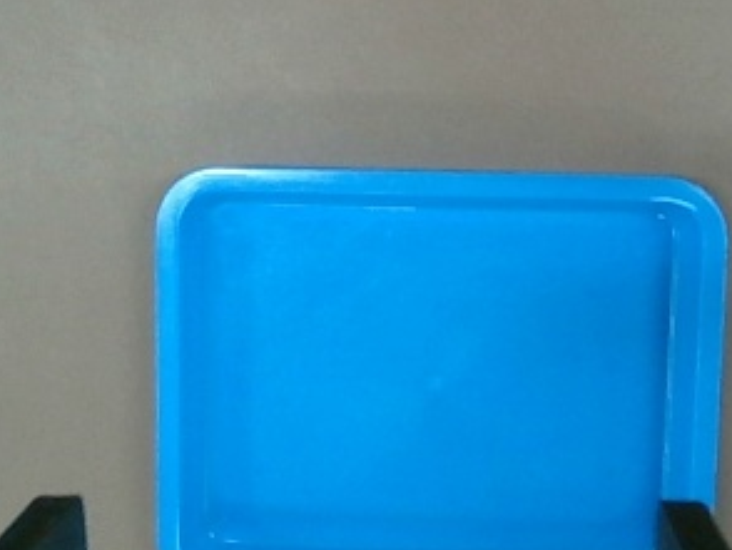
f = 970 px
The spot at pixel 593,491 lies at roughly 0.606 metres from the camera.
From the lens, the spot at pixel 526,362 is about 0.597 metres away.
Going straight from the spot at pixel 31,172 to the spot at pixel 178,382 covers 0.159 metres.
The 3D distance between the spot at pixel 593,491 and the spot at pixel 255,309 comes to 0.239 metres.
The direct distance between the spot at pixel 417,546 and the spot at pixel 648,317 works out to 0.204 metres.
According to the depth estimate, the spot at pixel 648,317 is 0.586 metres from the camera.
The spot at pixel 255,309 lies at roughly 0.606 metres from the camera.
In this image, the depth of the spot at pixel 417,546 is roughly 0.620 metres.
